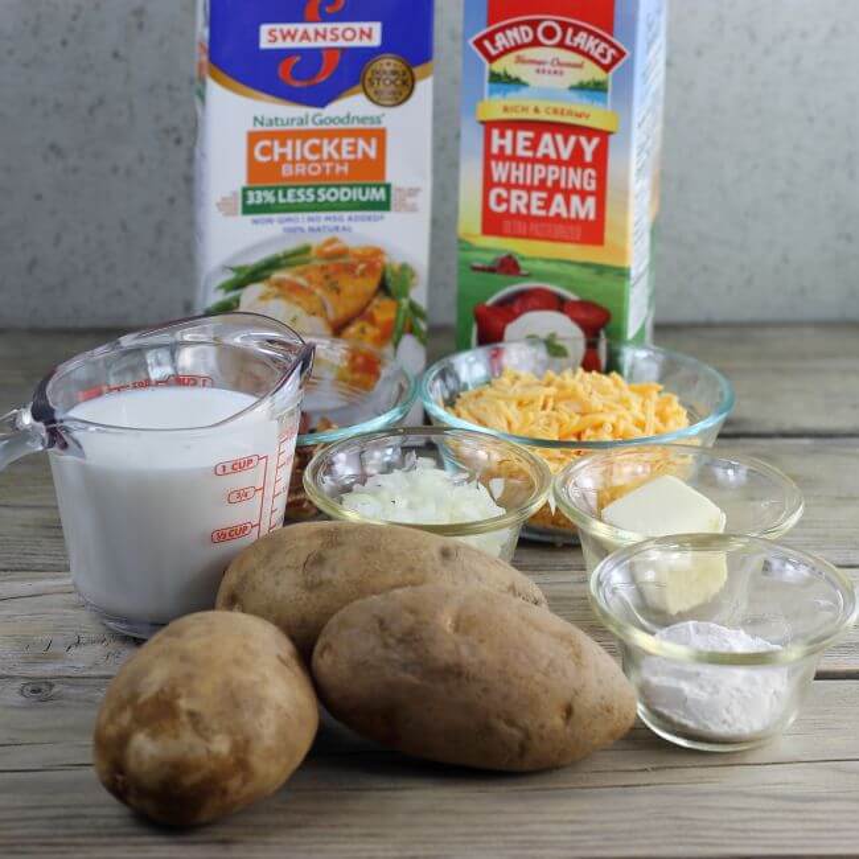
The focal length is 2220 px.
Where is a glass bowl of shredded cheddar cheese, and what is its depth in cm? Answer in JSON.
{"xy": [578, 402], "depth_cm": 84.3}
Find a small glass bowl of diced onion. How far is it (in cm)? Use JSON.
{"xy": [431, 483], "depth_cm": 78.3}
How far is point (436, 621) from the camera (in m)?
0.662
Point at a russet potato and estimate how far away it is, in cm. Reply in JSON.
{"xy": [352, 572], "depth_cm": 69.3}
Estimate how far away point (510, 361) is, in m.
0.907
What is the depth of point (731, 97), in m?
1.042
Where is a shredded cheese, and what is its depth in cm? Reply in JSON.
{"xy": [570, 411], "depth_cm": 83.7}
